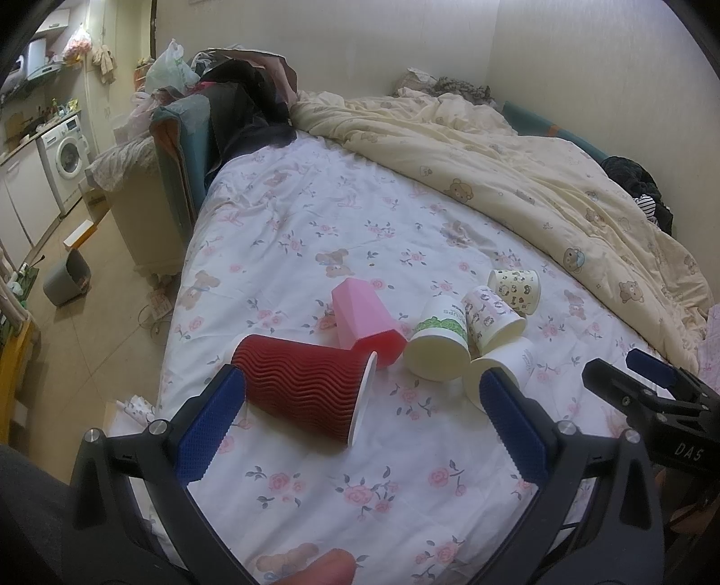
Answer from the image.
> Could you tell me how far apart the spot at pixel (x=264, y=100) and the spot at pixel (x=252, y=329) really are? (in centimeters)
approx 103.6 cm
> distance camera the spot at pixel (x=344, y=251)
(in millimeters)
The spot at pixel (x=344, y=251) sits about 430 mm away.
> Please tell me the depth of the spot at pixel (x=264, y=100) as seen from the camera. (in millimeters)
Around 887 mm.
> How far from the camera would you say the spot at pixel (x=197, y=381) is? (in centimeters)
Estimated at 23.3 cm.
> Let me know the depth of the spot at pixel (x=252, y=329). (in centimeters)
30.6 cm.
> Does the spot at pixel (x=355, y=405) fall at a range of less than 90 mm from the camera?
No
